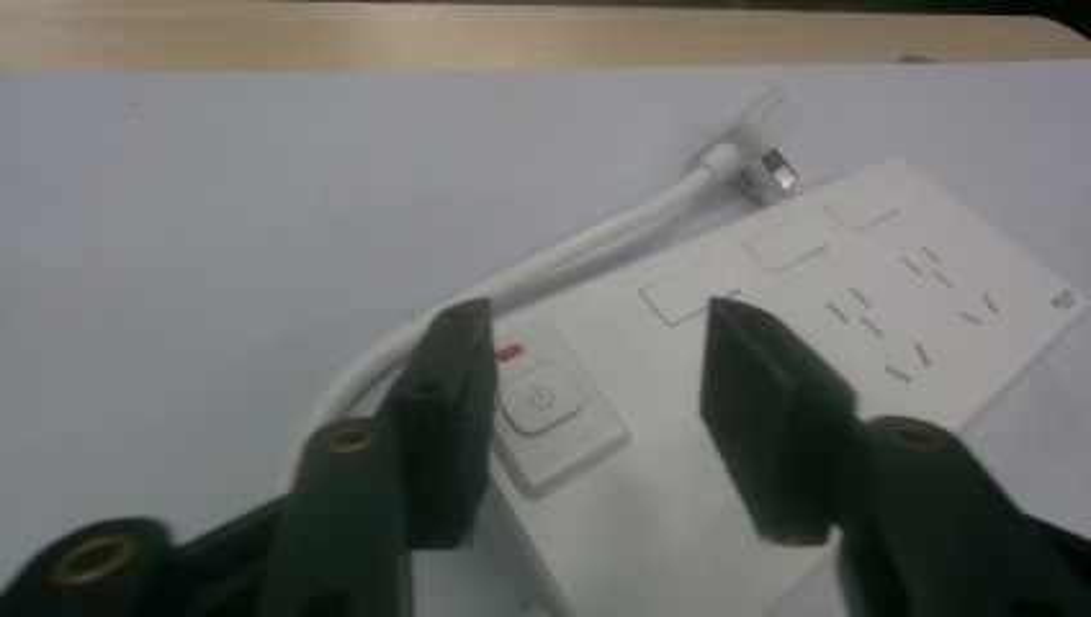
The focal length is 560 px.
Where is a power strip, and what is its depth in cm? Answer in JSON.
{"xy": [904, 289], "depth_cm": 17.9}
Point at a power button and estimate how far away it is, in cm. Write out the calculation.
Pixel: (544, 392)
Edges: (528, 371), (555, 424)
Size in the image = √((555 - 528)² + (424 - 371)²) = 59 px
Real size ≈ 1.4 cm
Distance from the camera = focal length · real size / size in the image = 560 · 1.4 / 59 = 13.3 cm
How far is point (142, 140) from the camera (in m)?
0.190
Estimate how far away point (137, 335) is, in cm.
14.9
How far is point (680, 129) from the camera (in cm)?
25.1
